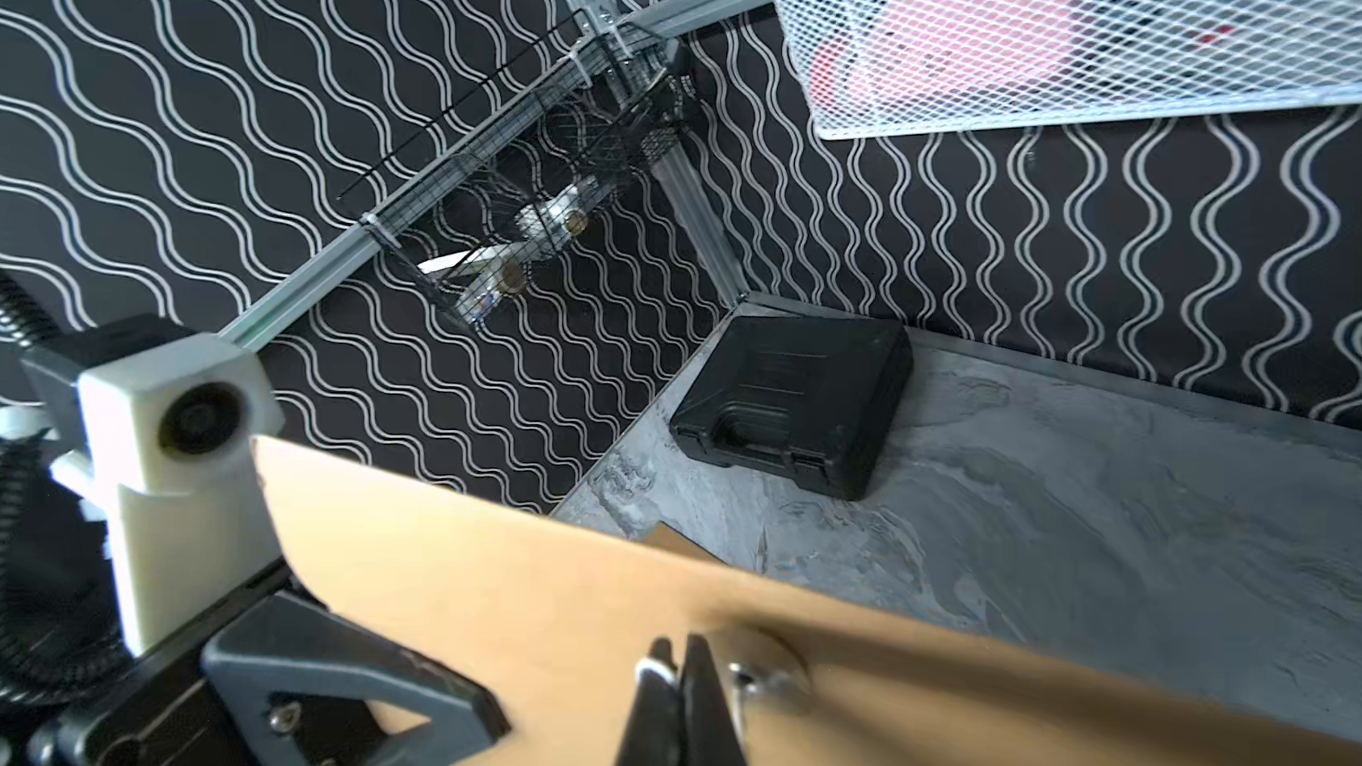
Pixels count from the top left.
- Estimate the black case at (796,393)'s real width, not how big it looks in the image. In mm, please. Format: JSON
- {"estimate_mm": 230}
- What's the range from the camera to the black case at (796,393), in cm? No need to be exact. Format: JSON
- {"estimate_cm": 59}
